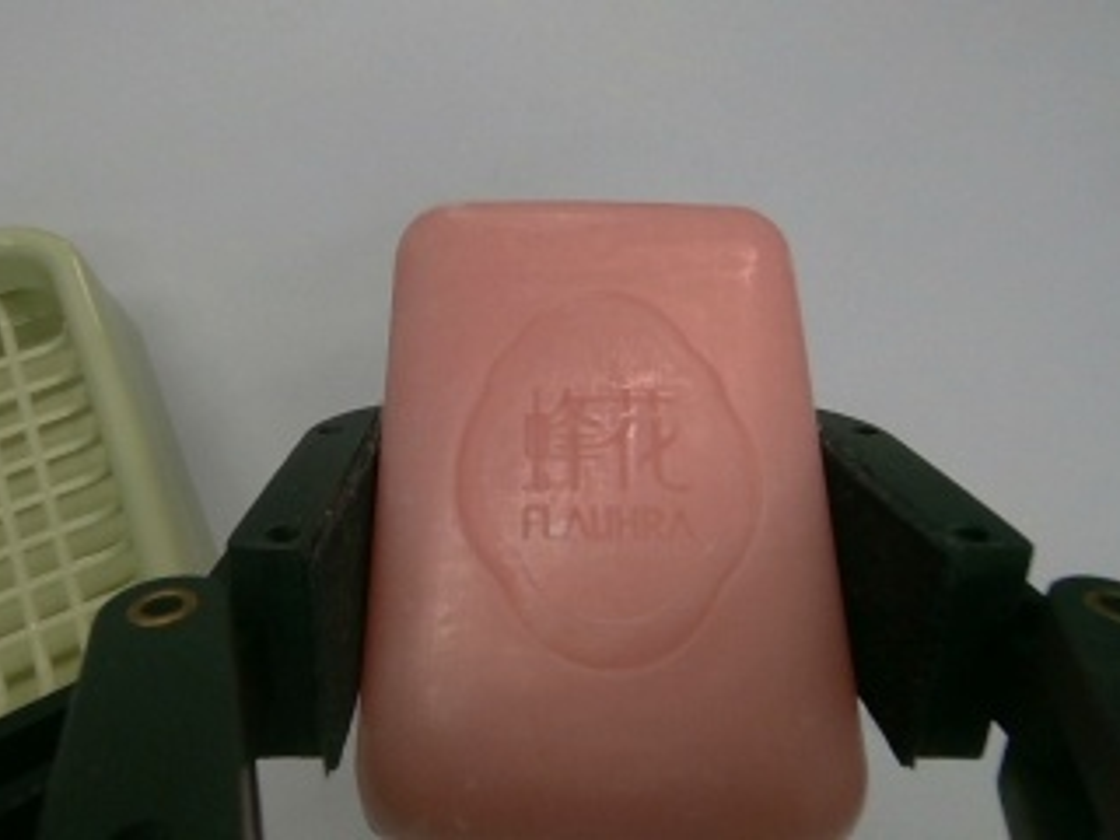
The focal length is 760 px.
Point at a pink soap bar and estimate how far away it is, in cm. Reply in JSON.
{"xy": [607, 673], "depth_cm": 7.3}
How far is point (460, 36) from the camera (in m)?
0.271
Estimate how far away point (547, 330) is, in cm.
8.4
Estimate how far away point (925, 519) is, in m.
0.071
